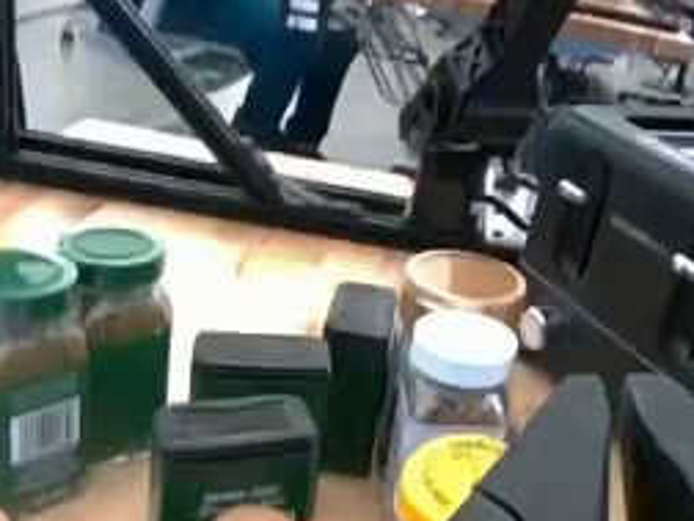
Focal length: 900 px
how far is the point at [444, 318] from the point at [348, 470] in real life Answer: 4.3 inches
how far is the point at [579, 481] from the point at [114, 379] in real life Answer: 14.6 inches
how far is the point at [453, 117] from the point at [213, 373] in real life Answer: 13.4 inches
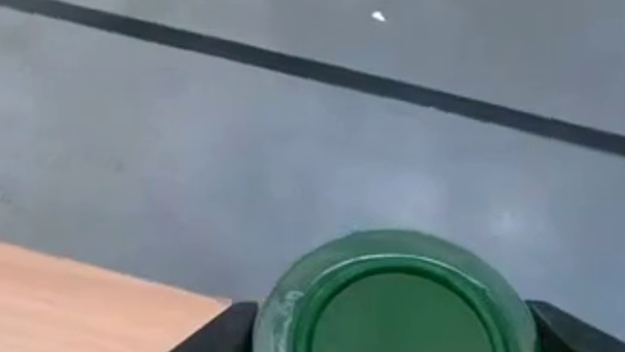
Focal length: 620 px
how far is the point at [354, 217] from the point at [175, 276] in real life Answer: 15.9 inches
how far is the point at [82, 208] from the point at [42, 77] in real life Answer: 16.1 inches
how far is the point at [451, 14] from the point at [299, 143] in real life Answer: 26.9 inches
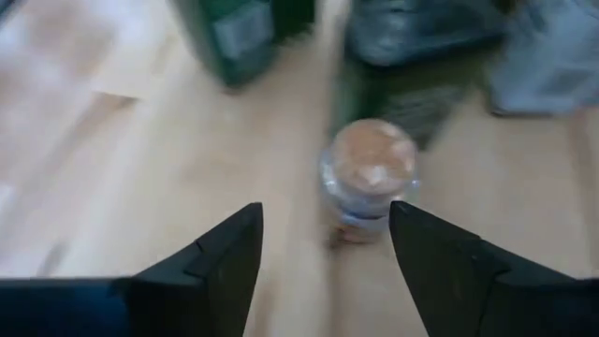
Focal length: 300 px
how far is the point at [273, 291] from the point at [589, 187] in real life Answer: 7.0 inches
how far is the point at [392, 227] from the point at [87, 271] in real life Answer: 5.9 inches
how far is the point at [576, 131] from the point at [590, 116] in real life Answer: 0.6 inches
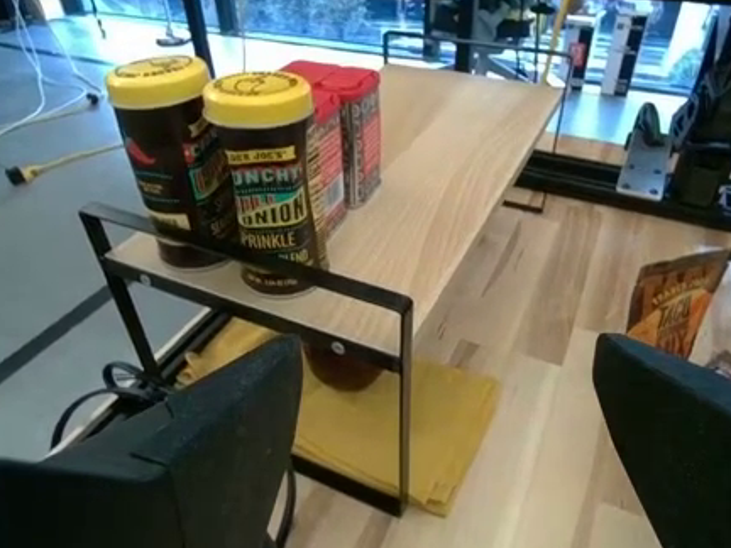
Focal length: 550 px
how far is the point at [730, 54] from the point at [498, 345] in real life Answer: 14.7 inches
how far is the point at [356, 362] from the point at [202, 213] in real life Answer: 6.7 inches
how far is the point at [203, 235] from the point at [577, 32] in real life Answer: 127.4 inches
